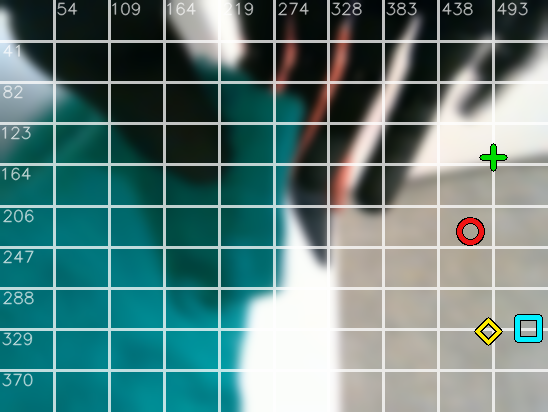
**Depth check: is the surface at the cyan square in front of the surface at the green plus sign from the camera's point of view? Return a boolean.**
true

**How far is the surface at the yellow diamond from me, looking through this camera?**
21.7 inches

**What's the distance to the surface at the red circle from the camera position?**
26.4 inches

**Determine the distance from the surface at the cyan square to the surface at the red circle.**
7.9 inches

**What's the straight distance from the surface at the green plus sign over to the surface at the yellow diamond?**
16.0 inches

